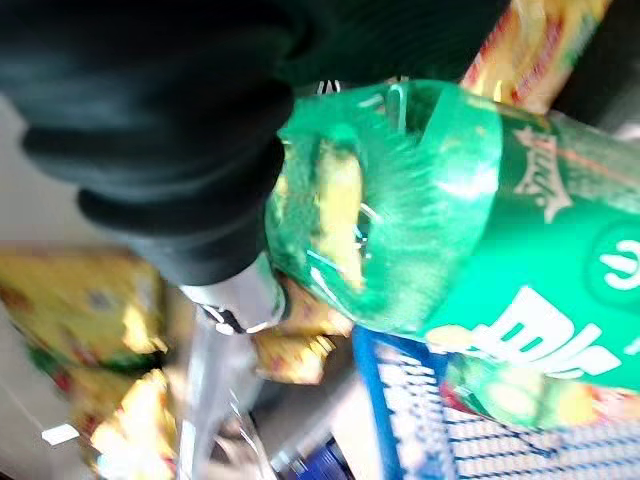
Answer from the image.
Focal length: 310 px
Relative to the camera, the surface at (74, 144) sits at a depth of 0.048 m.
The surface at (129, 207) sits 0.059 m from the camera.
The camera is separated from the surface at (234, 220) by 0.065 m.
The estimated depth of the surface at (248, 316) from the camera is 0.095 m.
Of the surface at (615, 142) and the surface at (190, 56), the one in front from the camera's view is the surface at (190, 56).
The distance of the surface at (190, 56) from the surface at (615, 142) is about 0.105 m.
